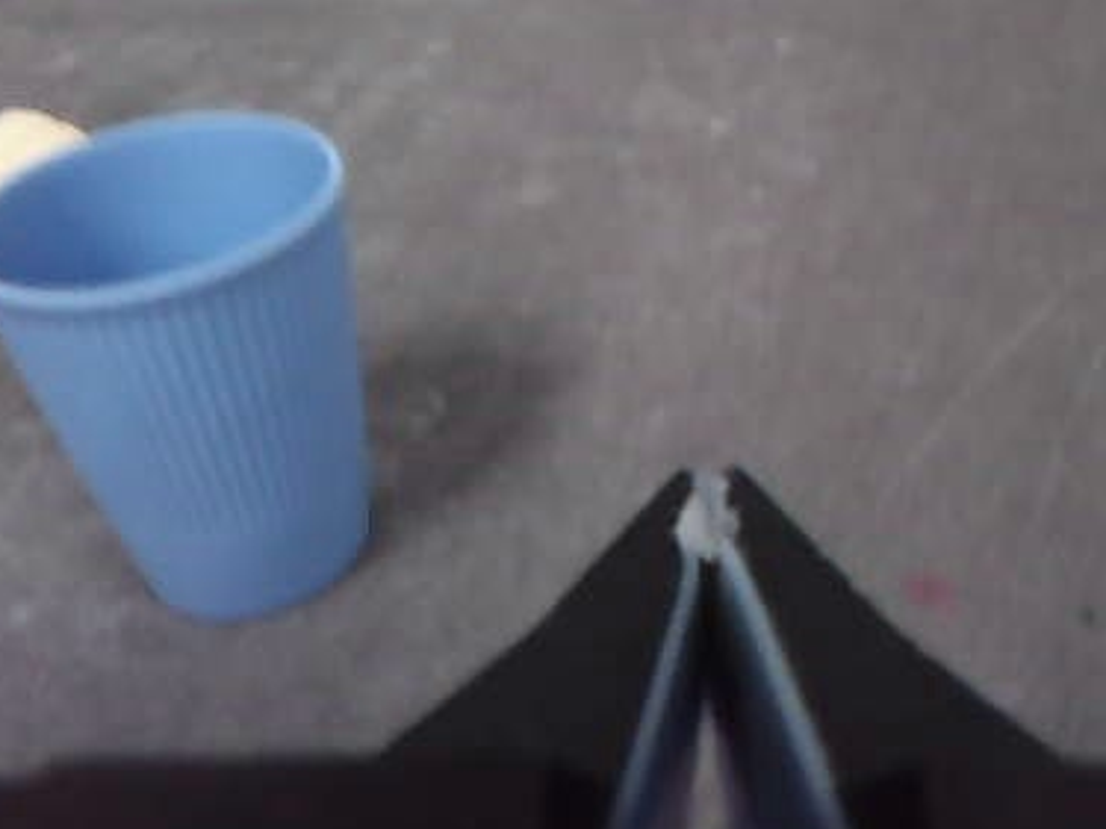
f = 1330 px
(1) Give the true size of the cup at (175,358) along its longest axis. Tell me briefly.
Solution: About 12.2 centimetres, I think.
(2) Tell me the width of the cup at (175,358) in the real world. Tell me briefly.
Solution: Probably around 7.2 centimetres.
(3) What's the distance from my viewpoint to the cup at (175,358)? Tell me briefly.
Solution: The cup at (175,358) sits about 27.5 centimetres away.
